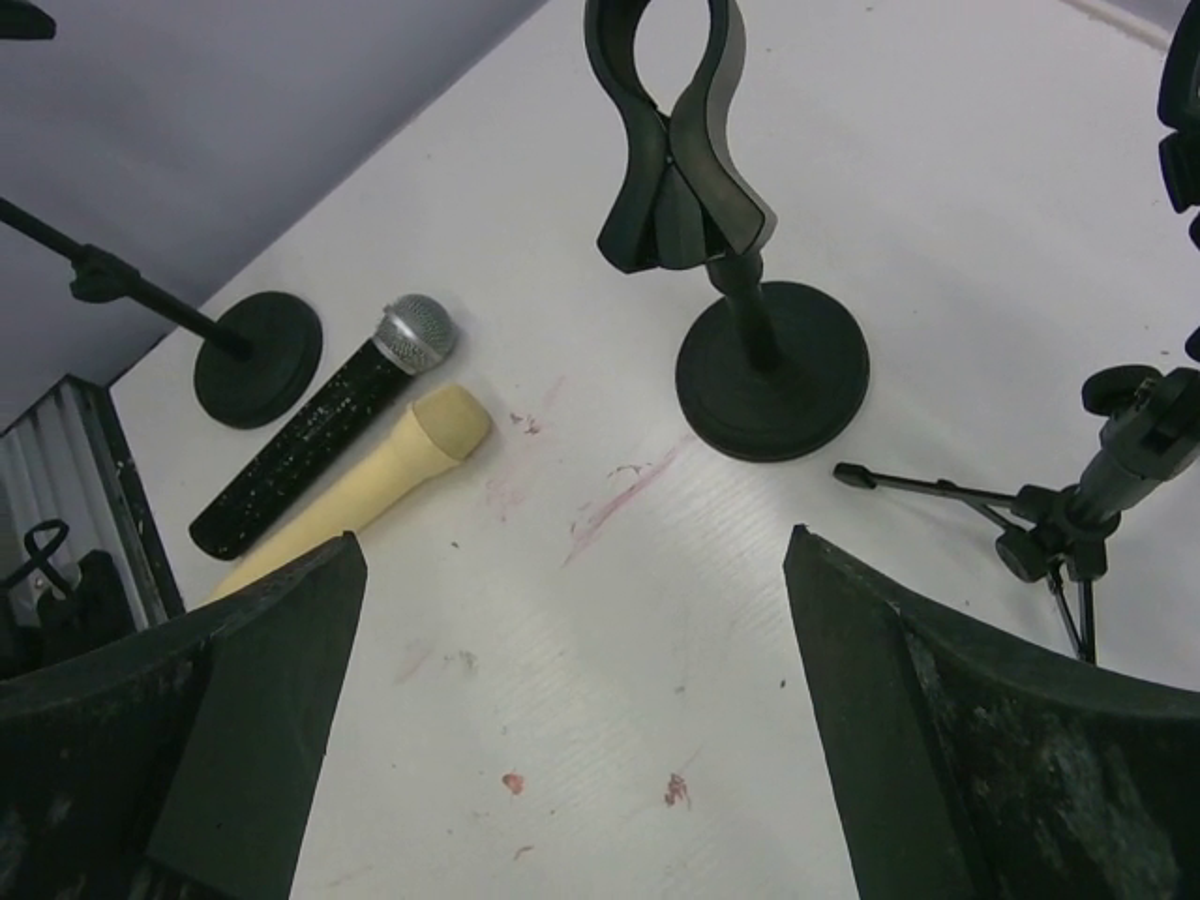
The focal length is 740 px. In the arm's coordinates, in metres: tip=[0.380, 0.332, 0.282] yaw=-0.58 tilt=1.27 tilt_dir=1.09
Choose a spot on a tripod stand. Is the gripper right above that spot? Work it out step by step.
Tripod stand: pixel (1152, 407)
Spot straight below the gripper: (760, 672)
Gap right in the picture ≈ 0.131 m
Gap up in the picture ≈ 0.041 m
Picture right, in the arm's axes = (cos(yaw), sin(yaw)) = (cos(-0.58), sin(-0.58)) = (0.836, -0.548)
Picture up, in the arm's axes = (-sin(yaw), cos(yaw)) = (0.548, 0.836)
Move = gap right × picture right + gap up × picture up = 0.131 × (0.836, -0.548) + 0.041 × (0.548, 0.836) = (0.132, -0.038) m
Goal = tip + move = (0.380, 0.332) + (0.132, -0.038) = (0.512, 0.294) m
Length of the move = √(0.132² + (-0.038)²) = 0.137 m
Lined up (within 0.02 m)? 0.137 ≥ 0.02, so no
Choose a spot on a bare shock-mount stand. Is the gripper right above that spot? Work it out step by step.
Bare shock-mount stand: pixel (773, 370)
Spot straight below the gripper: (760, 672)
Gap right in the picture ≈ 0.026 m
Gap up in the picture ≈ 0.161 m
Picture right, in the arm's axes = (cos(yaw), sin(yaw)) = (cos(-0.58), sin(-0.58)) = (0.836, -0.548)
Picture up, in the arm's axes = (-sin(yaw), cos(yaw)) = (0.548, 0.836)
Move = gap right × picture right + gap up × picture up = 0.026 × (0.836, -0.548) + 0.161 × (0.548, 0.836) = (0.110, 0.120) m
Goal = tip + move = (0.380, 0.332) + (0.110, 0.120) = (0.490, 0.452) m
Length of the move = √(0.110² + 0.120²) = 0.163 m
Lined up (within 0.02 m)? 0.163 ≥ 0.02, so no
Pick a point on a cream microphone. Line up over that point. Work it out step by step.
Cream microphone: pixel (443, 426)
Spot straight below the gripper: (760, 672)
Gap right in the picture ≈ -0.172 m
Gap up in the picture ≈ 0.149 m
Picture right, in the arm's axes = (cos(yaw), sin(yaw)) = (cos(-0.58), sin(-0.58)) = (0.836, -0.548)
Picture up, in the arm's axes = (-sin(yaw), cos(yaw)) = (0.548, 0.836)
Move = gap right × picture right + gap up × picture up = -0.172 × (0.836, -0.548) + 0.149 × (0.548, 0.836) = (-0.062, 0.219) m
Goal = tip + move = (0.380, 0.332) + (-0.062, 0.219) = (0.318, 0.551) m
Length of the move = √((-0.062)² + 0.219²) = 0.228 m
Lined up already (within 0.02 m)? 0.228 ≥ 0.02, so no
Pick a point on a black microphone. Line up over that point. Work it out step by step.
Black microphone: pixel (409, 345)
Spot straight below the gripper: (760, 672)
Gap right in the picture ≈ -0.202 m
Gap up in the picture ≈ 0.212 m
Picture right, in the arm's axes = (cos(yaw), sin(yaw)) = (cos(-0.58), sin(-0.58)) = (0.836, -0.548)
Picture up, in the arm's axes = (-sin(yaw), cos(yaw)) = (0.548, 0.836)
Move = gap right × picture right + gap up × picture up = -0.202 × (0.836, -0.548) + 0.212 × (0.548, 0.836) = (-0.053, 0.288) m
Goal = tip + move = (0.380, 0.332) + (-0.053, 0.288) = (0.327, 0.620) m
Length of the move = √((-0.053)² + 0.288²) = 0.293 m
Lined up already (within 0.02 m)? 0.293 ≥ 0.02, so no
